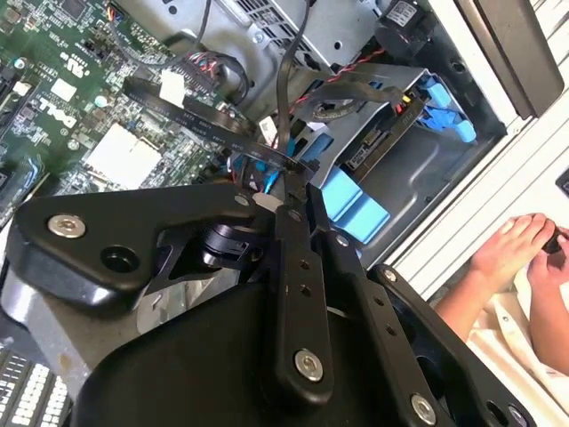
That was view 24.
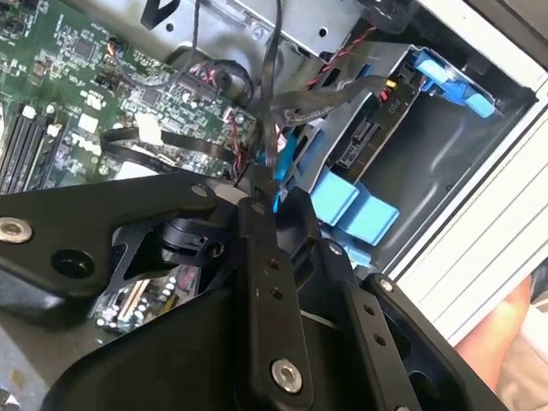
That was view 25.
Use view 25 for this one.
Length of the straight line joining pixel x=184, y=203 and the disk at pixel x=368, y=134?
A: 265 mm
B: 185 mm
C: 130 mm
C
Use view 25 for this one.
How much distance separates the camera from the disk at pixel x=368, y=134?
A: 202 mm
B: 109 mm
A
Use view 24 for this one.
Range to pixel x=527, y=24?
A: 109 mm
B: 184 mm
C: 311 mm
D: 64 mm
B
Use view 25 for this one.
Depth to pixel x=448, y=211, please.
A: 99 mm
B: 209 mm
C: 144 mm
B
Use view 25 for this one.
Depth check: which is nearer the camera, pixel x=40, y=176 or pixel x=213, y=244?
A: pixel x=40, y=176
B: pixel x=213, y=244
B
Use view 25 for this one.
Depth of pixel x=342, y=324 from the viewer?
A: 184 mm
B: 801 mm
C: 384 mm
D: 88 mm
D
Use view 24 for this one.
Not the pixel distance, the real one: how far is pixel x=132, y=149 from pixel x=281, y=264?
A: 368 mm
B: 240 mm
B
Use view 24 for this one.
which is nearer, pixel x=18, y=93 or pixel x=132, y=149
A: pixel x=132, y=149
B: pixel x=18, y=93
B
